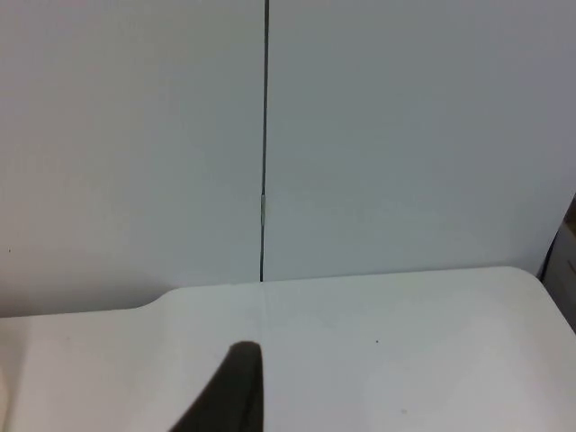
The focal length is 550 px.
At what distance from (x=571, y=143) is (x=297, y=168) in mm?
327

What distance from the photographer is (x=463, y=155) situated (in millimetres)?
641

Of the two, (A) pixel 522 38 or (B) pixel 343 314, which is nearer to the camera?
(A) pixel 522 38

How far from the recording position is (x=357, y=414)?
0.586m

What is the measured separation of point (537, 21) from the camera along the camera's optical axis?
541 mm

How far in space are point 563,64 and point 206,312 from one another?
1.614 ft

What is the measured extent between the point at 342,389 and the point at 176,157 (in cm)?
31.2

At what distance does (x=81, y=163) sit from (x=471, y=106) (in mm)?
418

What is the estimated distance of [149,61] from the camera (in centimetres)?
51.3

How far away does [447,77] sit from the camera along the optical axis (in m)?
0.569

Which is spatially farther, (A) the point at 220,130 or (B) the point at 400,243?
(B) the point at 400,243

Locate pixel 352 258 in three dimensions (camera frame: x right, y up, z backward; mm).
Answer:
(87, -36, -733)

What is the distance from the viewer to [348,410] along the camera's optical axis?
58.9 centimetres

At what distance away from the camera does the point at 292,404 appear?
0.592m

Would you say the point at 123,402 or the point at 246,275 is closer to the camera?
the point at 123,402

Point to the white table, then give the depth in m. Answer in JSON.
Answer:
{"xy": [405, 361], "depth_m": 0.645}

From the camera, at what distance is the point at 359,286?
739mm

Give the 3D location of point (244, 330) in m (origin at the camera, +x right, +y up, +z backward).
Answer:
(-0.052, -0.121, -0.670)
